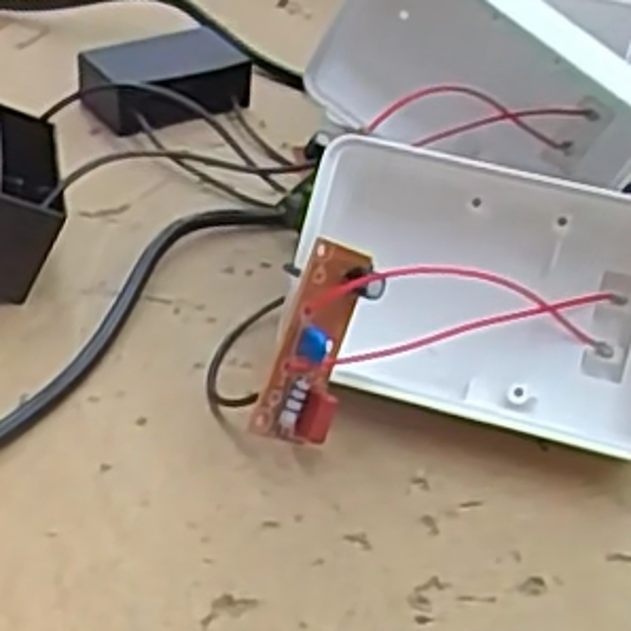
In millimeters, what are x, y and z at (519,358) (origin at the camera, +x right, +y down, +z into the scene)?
(48, 10, 275)

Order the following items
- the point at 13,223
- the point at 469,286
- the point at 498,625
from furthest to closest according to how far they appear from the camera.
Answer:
the point at 13,223
the point at 469,286
the point at 498,625

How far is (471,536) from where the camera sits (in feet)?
0.819

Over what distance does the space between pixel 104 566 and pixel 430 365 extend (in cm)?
8.4

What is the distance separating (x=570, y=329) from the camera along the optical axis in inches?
10.88

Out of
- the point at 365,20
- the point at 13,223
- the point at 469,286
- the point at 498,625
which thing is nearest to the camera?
the point at 498,625

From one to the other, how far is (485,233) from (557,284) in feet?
0.068

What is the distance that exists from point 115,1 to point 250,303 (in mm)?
175

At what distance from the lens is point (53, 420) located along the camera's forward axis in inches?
10.64

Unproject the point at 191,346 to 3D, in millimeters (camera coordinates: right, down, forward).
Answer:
(-31, 8, 294)

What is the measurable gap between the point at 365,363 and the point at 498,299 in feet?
0.110

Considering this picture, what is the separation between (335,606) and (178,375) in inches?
3.05

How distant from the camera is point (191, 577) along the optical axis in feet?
0.771

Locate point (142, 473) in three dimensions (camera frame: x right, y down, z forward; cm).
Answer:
(-3.7, 3.4, 25.8)

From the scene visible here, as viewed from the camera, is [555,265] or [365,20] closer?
[555,265]

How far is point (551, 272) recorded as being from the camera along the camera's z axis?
0.277 meters

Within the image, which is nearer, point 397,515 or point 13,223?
point 397,515

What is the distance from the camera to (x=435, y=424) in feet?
0.868

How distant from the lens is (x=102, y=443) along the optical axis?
0.868ft

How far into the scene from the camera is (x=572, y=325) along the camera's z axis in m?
0.276

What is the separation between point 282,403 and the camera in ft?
0.845

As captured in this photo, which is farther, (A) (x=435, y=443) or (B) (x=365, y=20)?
(B) (x=365, y=20)

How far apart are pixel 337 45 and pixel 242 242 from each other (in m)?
0.062
